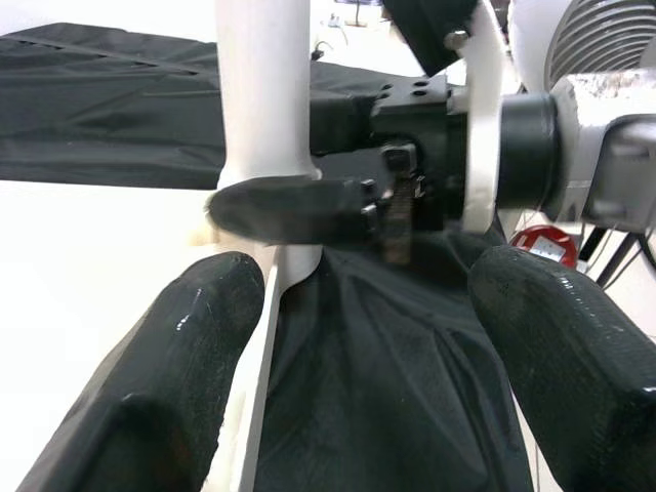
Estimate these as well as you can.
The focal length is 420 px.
Q1. does pixel (464, 255) sit further than 30 cm away from the lens
A1. no

Q2. does pixel (120, 158) sit further than 64 cm away from the lens
A2. no

Q3. does pixel (370, 315) sit further than 9 cm away from the lens
A3. yes

Q4. does pixel (504, 76) sit further than 5 cm away from the lens
A4. yes

